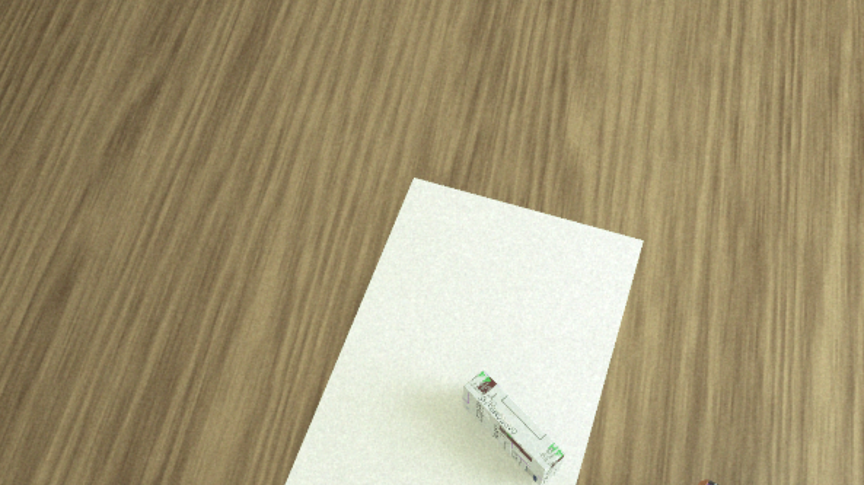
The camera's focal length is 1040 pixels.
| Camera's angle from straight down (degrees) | 31° |
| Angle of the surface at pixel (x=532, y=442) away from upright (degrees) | 89° |
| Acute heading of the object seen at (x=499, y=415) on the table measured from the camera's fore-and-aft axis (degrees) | 39° |
